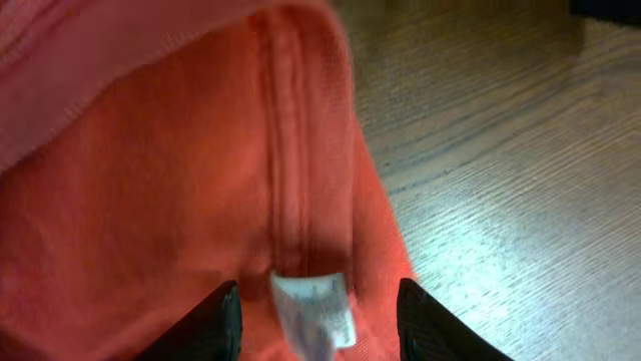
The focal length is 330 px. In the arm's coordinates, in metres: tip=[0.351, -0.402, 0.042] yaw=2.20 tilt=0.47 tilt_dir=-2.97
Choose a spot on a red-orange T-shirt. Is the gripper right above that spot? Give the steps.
Red-orange T-shirt: at (150, 200)
Where the gripper would land: (296, 255)
Offset right in the picture ≈ -0.058 m
Offset up in the picture ≈ 0.024 m
Picture right, in the arm's axes = (cos(yaw), sin(yaw)) = (cos(2.20), sin(2.20)) = (-0.589, 0.808)
Picture up, in the arm's axes = (-sin(yaw), cos(yaw)) = (-0.808, -0.589)
Move = offset right · picture right + offset up · picture up = -0.058 · (-0.589, 0.808) + 0.024 · (-0.808, -0.589) = (0.015, -0.061) m
Target = tip + move = (0.351, -0.402) + (0.015, -0.061) = (0.366, -0.463) m
Length of the move = √(0.015² + (-0.061)²) = 0.063 m
Lined up (within 0.02 m)? 0.063 ≥ 0.02, so no
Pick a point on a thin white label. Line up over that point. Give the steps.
Thin white label: at (318, 311)
Where the gripper would land: (296, 255)
Offset right in the picture ≈ 0.009 m
Offset up in the picture ≈ -0.024 m
Picture right, in the arm's axes = (cos(yaw), sin(yaw)) = (cos(2.20), sin(2.20)) = (-0.589, 0.808)
Picture up, in the arm's axes = (-sin(yaw), cos(yaw)) = (-0.808, -0.589)
Move = offset right · picture right + offset up · picture up = 0.009 · (-0.589, 0.808) + (-0.024) · (-0.808, -0.589) = (0.014, 0.021) m
Target = tip + move = (0.351, -0.402) + (0.014, 0.021) = (0.365, -0.381) m
Length of the move = √(0.014² + 0.021²) = 0.025 m
Already lined up (within 0.02 m)? 0.025 ≥ 0.02, so no
